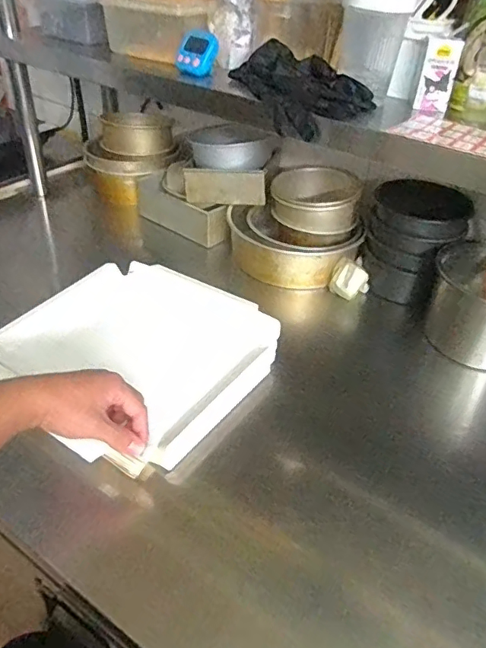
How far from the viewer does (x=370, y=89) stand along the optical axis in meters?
0.692

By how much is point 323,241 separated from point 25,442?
22.98 inches

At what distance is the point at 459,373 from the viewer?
0.800 metres

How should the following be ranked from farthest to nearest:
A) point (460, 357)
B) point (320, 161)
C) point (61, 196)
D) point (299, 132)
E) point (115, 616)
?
1. point (61, 196)
2. point (320, 161)
3. point (460, 357)
4. point (299, 132)
5. point (115, 616)

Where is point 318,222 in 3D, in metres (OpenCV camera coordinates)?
(0.135, -0.180, 0.901)

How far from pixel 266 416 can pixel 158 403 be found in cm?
35.4

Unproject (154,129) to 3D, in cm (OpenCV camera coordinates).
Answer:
(-19.6, -43.2, 113.8)

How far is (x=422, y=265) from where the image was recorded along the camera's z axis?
84.1cm

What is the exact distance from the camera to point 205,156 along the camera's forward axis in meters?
0.956

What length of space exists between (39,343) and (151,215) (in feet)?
1.508

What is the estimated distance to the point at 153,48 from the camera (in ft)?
2.686

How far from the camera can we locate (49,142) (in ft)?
4.227

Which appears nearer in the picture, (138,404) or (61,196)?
(138,404)

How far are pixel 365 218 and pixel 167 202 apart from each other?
15.58 inches

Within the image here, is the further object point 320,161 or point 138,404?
point 320,161

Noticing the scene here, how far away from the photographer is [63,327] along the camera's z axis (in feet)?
2.335

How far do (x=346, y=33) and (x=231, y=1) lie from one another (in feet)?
0.666

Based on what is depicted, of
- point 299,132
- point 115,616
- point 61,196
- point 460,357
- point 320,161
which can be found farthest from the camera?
point 61,196

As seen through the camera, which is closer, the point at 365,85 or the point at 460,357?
the point at 365,85

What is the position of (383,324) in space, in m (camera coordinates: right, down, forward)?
(0.248, 0.002, 0.886)

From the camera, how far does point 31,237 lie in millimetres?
1258

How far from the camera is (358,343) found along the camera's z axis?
2.964 feet

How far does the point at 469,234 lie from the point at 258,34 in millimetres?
469
